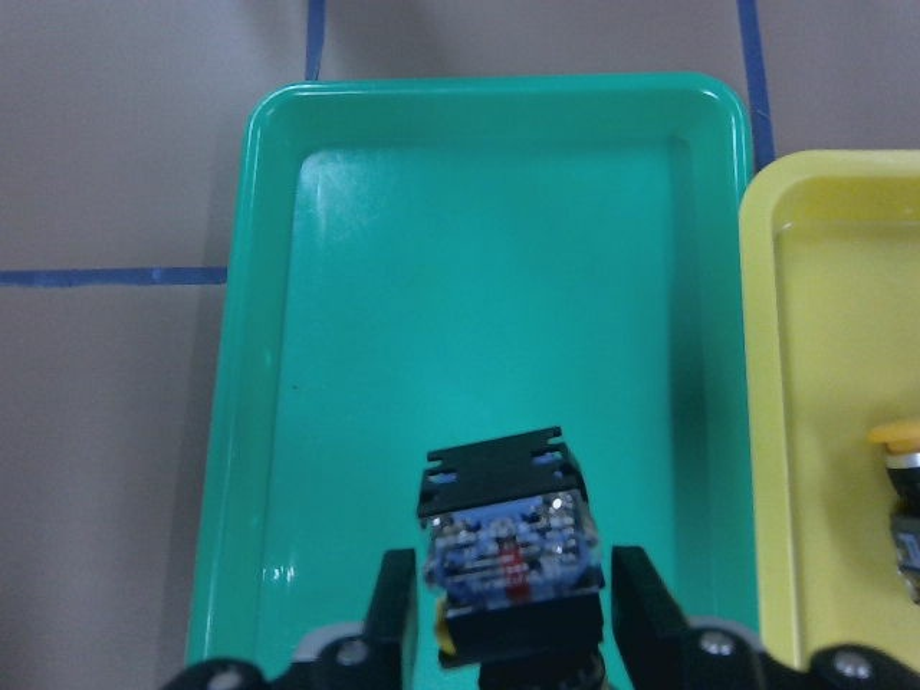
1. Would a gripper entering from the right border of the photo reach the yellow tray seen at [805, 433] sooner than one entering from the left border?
yes
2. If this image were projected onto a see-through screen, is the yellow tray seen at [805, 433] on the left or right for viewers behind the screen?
left
